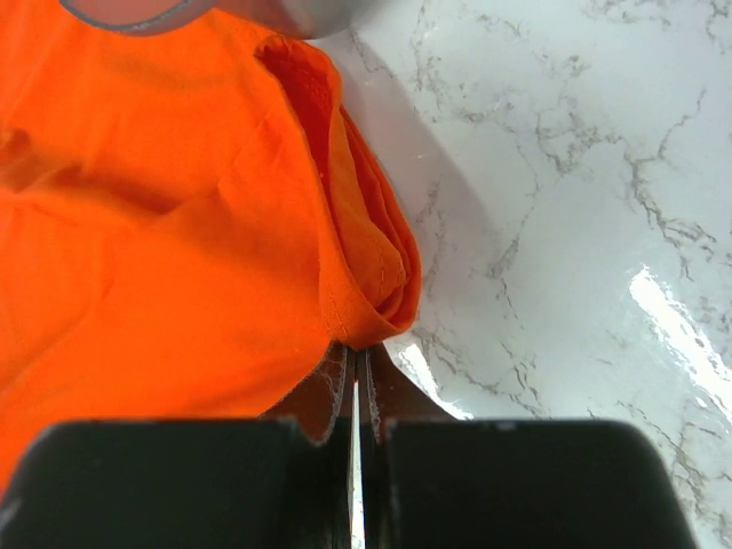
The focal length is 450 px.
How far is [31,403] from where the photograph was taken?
0.26 metres

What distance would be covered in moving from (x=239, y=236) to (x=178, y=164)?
0.05 meters

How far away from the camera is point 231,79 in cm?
18.4

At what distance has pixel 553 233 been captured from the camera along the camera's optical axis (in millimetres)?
147

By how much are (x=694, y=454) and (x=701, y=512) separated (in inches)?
0.71

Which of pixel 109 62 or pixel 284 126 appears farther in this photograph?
pixel 109 62

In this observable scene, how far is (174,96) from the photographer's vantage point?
0.642ft

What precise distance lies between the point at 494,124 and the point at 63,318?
9.21 inches

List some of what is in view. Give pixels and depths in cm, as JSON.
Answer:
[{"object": "folded orange hem", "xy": [373, 303], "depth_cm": 13.8}]

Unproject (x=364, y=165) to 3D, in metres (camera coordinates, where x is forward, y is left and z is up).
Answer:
(0.164, 0.000, 0.040)

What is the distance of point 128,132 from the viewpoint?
20.8 cm

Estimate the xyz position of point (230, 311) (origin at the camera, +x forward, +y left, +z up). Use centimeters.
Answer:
(18.5, 5.5, -1.5)

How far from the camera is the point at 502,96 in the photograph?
15.0 centimetres

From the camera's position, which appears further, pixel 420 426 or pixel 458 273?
pixel 458 273

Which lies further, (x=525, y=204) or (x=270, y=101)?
(x=270, y=101)

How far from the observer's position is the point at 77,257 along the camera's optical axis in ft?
0.75

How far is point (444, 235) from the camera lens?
16.3cm

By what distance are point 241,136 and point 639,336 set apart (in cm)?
16.3
